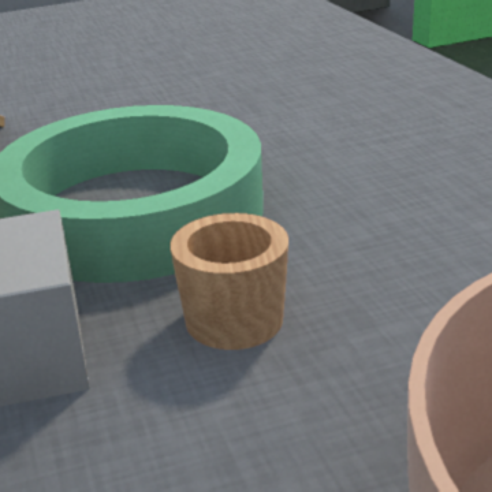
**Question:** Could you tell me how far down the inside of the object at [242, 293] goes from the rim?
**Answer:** 1 inch.

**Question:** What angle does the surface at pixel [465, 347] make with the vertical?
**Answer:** 3 deg.

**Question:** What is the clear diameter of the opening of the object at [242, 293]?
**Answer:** 1 inch.

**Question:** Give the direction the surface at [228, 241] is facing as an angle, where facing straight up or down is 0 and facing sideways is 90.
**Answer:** 86 deg.

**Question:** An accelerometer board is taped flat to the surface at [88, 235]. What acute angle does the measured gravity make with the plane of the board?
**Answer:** 0 deg.

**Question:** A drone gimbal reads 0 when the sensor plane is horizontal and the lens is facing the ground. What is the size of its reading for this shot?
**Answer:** 60 deg.

